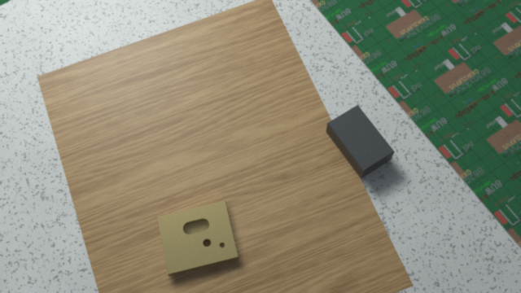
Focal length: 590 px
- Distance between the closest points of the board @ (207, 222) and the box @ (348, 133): 15 centimeters
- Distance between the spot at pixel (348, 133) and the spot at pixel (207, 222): 20 centimeters
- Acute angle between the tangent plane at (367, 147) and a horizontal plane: 0 deg
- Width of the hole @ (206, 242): 1 centimeter
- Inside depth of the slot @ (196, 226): 1 centimeter
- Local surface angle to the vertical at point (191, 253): 90 deg
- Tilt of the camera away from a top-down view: 23 deg
